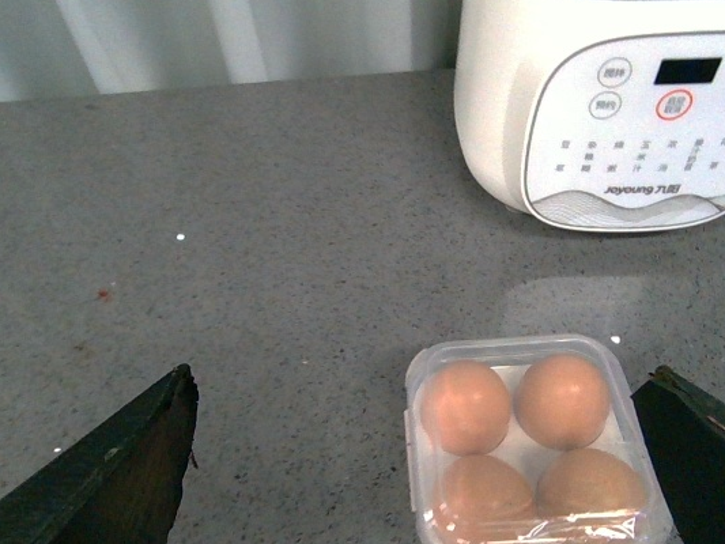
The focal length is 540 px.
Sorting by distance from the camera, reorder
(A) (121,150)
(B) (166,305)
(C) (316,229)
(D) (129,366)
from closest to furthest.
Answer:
(D) (129,366) < (B) (166,305) < (C) (316,229) < (A) (121,150)

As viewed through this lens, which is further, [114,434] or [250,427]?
[250,427]

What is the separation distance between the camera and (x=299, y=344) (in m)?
0.336

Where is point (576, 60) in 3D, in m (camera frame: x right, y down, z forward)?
(0.111, -0.110, 0.280)

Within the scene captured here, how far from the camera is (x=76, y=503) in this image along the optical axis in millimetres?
65

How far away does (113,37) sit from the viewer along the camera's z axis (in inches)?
21.42

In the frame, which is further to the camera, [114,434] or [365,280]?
[365,280]

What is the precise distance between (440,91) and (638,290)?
290 millimetres

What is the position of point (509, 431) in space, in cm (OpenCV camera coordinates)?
(6.3, 6.8, 23.0)

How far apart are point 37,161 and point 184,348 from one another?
0.294 meters

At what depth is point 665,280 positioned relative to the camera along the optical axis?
35.3 centimetres

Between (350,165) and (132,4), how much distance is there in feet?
0.903

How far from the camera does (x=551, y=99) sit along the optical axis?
0.971 feet

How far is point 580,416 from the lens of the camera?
23.3 centimetres

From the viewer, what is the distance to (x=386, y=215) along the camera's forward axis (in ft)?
1.357

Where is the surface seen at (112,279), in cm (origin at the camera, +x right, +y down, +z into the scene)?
(-17.9, 0.5, 38.9)

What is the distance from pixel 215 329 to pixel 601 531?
9.59 inches

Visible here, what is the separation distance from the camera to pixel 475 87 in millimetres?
358

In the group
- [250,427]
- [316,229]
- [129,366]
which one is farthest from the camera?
[316,229]

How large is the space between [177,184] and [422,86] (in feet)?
0.856

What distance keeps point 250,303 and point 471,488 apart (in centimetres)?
20.2

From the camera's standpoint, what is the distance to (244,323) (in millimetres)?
352

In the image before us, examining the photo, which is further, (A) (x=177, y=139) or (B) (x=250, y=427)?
(A) (x=177, y=139)
